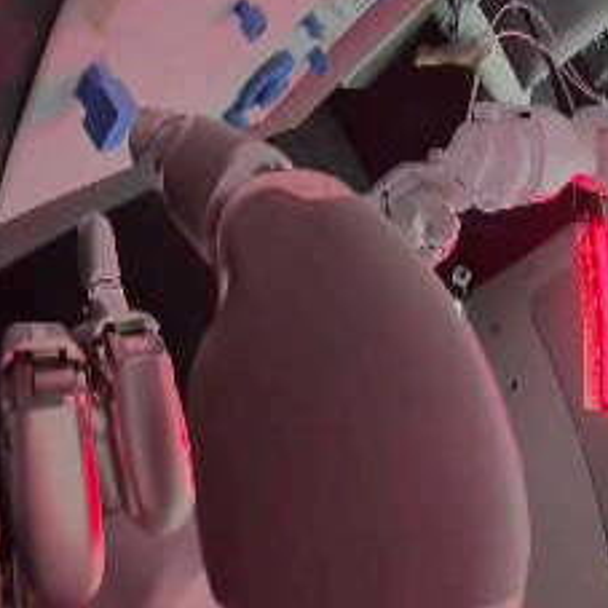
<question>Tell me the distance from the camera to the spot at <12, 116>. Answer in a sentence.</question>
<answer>It's roughly 0.102 metres from the lens.</answer>
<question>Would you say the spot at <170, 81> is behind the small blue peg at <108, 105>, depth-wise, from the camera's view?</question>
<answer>yes</answer>
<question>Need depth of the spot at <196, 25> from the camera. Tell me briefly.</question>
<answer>Close to 0.132 metres.</answer>
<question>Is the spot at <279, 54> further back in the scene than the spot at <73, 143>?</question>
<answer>yes</answer>
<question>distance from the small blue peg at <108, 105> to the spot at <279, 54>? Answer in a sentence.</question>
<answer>It's about 0.215 metres.</answer>
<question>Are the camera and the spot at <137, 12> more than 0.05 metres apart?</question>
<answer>yes</answer>
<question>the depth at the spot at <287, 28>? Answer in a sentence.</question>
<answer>It's 0.254 metres away.</answer>
